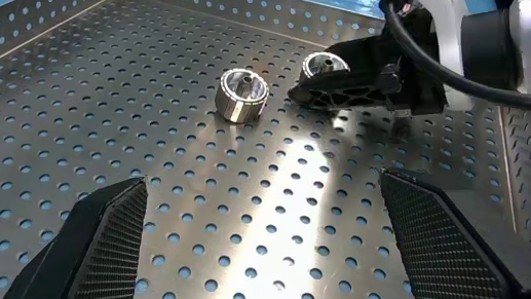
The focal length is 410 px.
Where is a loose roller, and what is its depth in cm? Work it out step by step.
Position in the image: (241, 94)
Opposite edges: (217, 89), (265, 104)
Size in pixels = sqrt((265 - 217)^2 + (104 - 89)^2) = 50 px
Actual size: about 3.4 cm
Distance = focal length * actual size / size in pixels = 410 * 3.4 / 50 = 27.9 cm
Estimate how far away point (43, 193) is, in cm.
22.9
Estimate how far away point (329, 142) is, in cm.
27.3
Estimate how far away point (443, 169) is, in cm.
26.4
